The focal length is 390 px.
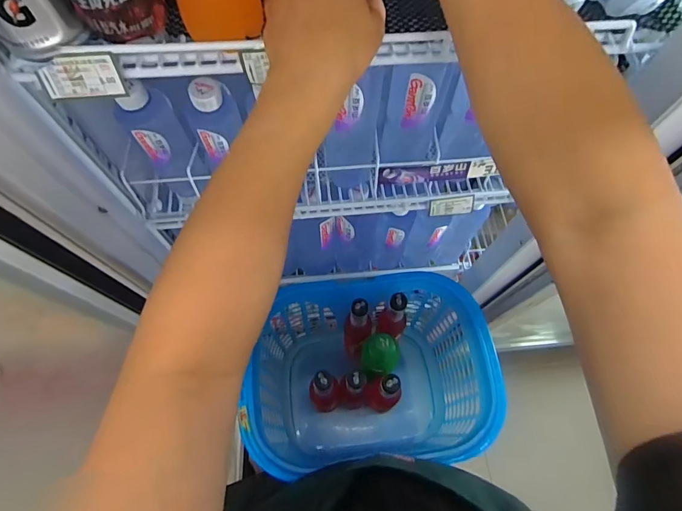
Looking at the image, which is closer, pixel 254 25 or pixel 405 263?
pixel 254 25

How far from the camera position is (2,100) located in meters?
0.308

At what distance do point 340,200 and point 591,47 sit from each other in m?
0.371

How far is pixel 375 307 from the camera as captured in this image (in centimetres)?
78.7

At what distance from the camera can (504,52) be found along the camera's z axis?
230mm

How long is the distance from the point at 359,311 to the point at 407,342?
0.766 ft

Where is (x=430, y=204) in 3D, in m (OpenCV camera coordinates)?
(0.125, -0.070, 0.551)

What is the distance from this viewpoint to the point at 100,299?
17.92 inches

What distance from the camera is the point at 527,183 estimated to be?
0.249 metres

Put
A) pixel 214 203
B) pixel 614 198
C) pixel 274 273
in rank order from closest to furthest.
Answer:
pixel 614 198 < pixel 214 203 < pixel 274 273

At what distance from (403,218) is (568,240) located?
0.450 m

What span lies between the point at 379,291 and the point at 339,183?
11.59 inches

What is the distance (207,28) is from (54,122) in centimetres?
18.7

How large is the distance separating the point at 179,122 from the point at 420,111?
282 mm

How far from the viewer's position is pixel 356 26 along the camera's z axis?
0.272 m

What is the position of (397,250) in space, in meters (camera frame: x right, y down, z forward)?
(0.117, -0.008, 0.808)

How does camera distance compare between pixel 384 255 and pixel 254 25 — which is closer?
pixel 254 25

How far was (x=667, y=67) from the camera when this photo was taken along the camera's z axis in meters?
0.335

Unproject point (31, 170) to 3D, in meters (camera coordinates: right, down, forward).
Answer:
(-0.274, -0.075, 0.349)

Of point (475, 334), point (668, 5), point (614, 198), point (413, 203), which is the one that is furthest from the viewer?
point (475, 334)

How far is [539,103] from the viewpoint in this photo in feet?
0.724

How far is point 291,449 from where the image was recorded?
77.4 cm

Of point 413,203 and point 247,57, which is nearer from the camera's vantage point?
point 247,57
